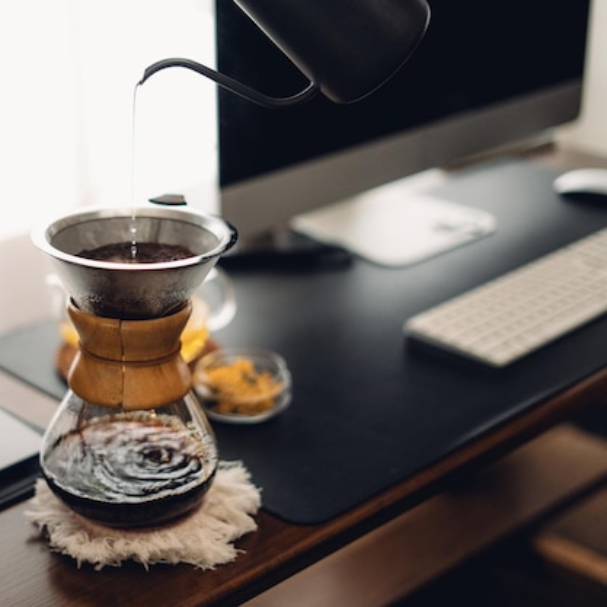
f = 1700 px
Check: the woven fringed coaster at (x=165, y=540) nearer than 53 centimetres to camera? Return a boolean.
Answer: false
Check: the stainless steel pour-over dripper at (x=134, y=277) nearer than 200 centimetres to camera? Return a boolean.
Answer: true
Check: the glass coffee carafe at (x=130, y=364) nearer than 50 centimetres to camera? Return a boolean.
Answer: false
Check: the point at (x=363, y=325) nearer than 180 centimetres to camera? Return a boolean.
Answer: true
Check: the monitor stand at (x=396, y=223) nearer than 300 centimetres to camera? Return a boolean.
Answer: true
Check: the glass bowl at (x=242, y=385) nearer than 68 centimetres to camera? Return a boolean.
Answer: false
